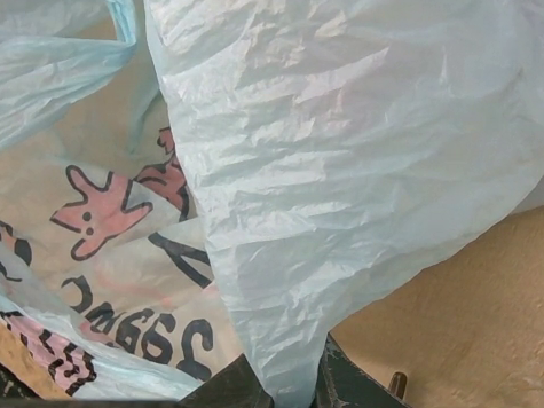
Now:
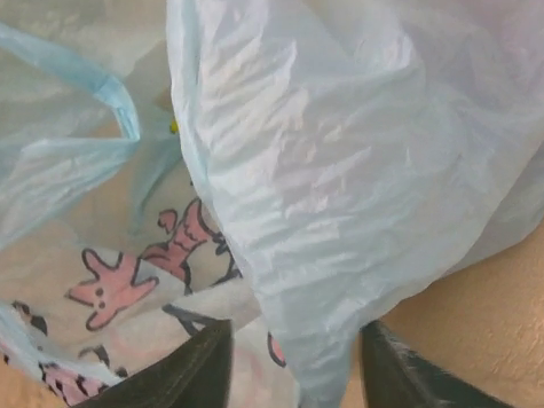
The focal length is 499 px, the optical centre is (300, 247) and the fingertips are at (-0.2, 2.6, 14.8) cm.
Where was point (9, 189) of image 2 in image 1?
out of view
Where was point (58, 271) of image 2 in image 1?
[43, 189]
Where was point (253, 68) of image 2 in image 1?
out of view
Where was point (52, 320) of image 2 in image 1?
[36, 245]
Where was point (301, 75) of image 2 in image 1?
out of view
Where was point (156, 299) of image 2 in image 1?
[146, 228]
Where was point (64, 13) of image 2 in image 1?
out of view
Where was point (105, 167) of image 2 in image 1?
[94, 76]
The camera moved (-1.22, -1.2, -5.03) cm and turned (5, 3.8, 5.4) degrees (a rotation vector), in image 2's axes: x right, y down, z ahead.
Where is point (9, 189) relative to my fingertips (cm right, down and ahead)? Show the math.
In image 1: out of view, so can't triangulate
Depth by eye ≈ 28.8 cm
Right of the camera ≈ -17.0 cm
Down from the camera ≈ -3.4 cm
Offset = (right, down, depth) − fingertips = (-17.0, -3.4, 28.8) − (-0.2, 2.6, 14.8) = (-16.8, -6.0, 14.0) cm
If I closed now, would that point be between the fingertips? no
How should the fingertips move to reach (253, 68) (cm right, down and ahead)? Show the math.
In image 1: out of view, so can't triangulate
Depth by eye ≈ 13.8 cm
Right of the camera = (x − centre x) × depth / focal length = (253 − 300) × 13.8 / 499 = -1.3 cm
Down from the camera = (y − centre y) × depth / focal length = (68 − 247) × 13.8 / 499 = -5.0 cm
Offset = (right, down, depth) − fingertips = (-1.3, -5.0, 13.8) − (-0.2, 2.6, 14.8) = (-1.1, -7.6, -1.0) cm
If I closed now, would that point be between the fingertips? no
